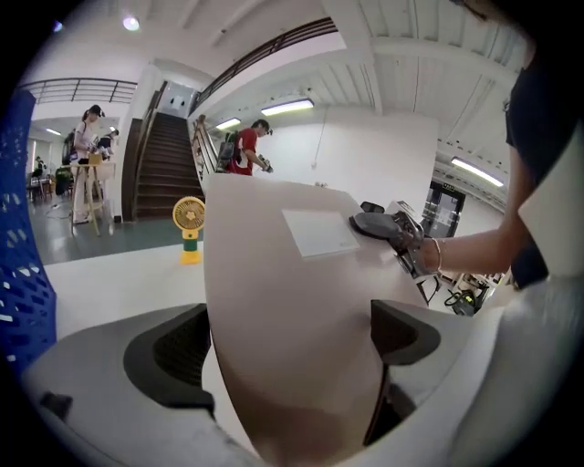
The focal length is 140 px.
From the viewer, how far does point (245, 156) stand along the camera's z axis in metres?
1.567

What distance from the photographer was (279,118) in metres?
2.813

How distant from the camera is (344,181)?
219.3 centimetres

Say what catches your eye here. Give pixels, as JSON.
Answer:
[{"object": "folder", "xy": [293, 300]}]

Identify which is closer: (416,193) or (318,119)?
(416,193)

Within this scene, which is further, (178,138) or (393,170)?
(178,138)

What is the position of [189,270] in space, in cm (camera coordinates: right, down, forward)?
(-24.0, 8.6, 27.0)

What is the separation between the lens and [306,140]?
250.8 cm

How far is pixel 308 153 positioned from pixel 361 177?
117.1cm

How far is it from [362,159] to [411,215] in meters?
2.320

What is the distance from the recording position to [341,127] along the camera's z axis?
205.9 centimetres

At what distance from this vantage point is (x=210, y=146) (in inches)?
92.20

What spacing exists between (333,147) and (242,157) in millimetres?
1641

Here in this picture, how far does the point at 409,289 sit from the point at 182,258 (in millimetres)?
455

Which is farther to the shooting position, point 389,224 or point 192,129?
point 192,129

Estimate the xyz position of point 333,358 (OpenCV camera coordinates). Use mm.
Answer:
(34, 104, 88)

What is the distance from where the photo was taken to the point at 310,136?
2.440 meters

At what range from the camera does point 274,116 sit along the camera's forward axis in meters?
2.892
